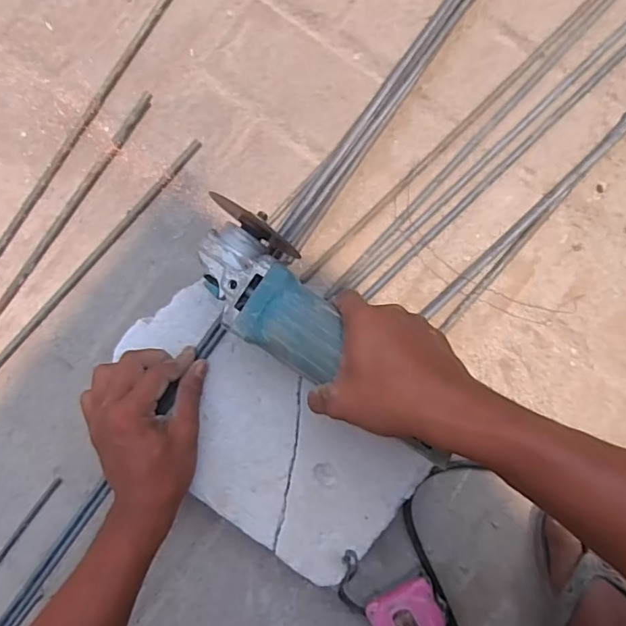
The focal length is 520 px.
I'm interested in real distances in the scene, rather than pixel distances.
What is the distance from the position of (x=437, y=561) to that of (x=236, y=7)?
0.613 m

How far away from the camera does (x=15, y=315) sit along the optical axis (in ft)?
1.793

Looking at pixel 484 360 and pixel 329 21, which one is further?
pixel 329 21

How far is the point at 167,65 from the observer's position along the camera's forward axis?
569mm

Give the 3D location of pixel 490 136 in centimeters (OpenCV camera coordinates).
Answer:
(17.9, -17.7, 54.1)

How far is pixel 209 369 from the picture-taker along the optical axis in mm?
450

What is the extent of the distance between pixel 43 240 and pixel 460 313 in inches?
17.46

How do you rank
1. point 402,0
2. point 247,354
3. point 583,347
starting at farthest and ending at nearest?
point 402,0 > point 583,347 > point 247,354

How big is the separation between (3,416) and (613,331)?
62.4cm

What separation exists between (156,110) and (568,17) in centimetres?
43.5

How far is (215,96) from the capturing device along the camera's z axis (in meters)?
0.565

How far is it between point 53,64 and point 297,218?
1.060ft

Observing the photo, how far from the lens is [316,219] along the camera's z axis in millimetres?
536

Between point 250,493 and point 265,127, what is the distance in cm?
36.9

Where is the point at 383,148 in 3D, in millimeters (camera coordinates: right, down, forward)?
(72, -167, 543)

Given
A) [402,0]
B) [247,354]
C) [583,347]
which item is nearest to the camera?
[247,354]

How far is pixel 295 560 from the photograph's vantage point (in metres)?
0.434

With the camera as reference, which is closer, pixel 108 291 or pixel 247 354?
pixel 247 354

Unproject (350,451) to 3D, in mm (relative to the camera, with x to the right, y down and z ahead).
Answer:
(32, 120, 441)

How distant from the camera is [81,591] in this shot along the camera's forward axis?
345mm

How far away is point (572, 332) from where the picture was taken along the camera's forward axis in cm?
51.5

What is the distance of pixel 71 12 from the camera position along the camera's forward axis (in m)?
0.581
